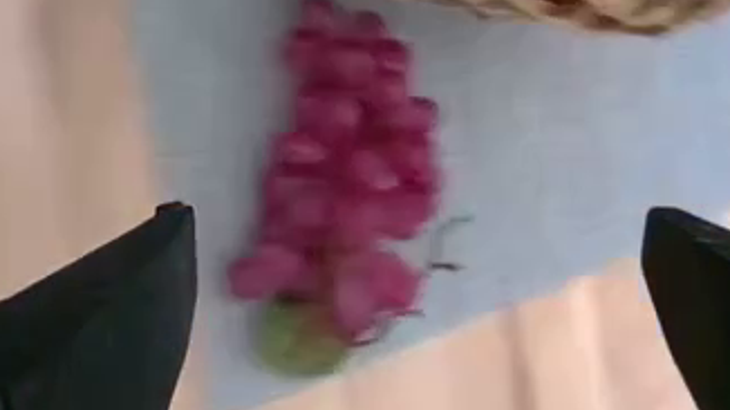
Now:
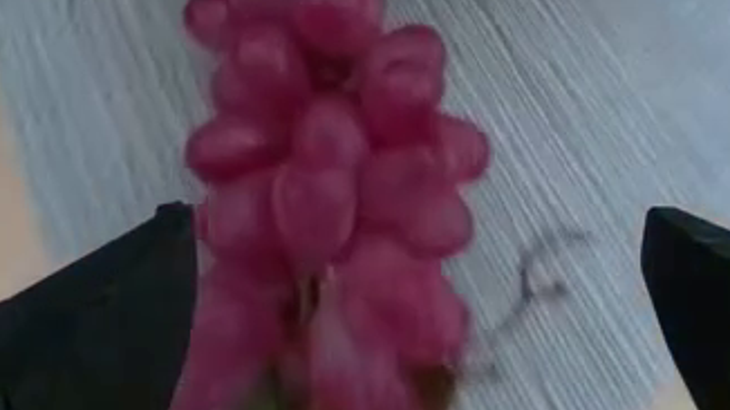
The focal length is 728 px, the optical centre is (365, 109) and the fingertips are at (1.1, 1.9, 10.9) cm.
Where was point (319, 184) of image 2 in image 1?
[349, 186]
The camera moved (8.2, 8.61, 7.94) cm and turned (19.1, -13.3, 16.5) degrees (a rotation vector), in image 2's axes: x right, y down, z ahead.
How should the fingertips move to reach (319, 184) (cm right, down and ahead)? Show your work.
In image 1: (349, 186)
Lens distortion: small
With the camera's turn undone = (349, 186) rotated by (-19.1, 13.3, -16.5) degrees = (591, 429)
Disparity in x = 591 - 319 = 272 px
Pixels from centre = 591 - 365 = 226 px
Depth = (focal length · move right - pixels from centre · move ahead) / disparity = (728 · 8.2 - 226 · 7.94) / 272 = (5969.6 - 1794.44) / 272 = 4175.16 / 272 = 15.3 cm
Right of the camera = (x - centre x) · depth / focal length = (319 - 365) · 15.3 / 728 = -1.0 cm
Down from the camera = (y - centre y) · depth / focal length = (184 - 109) · 15.3 / 728 = 1.6 cm
Offset = (right, down, depth) - fingertips = (-1.0, 1.6, 15.3) - (1.1, 1.9, 10.9) = (-2.1, -0.3, 4.4) cm
Would closing now pinch that exact spot? no
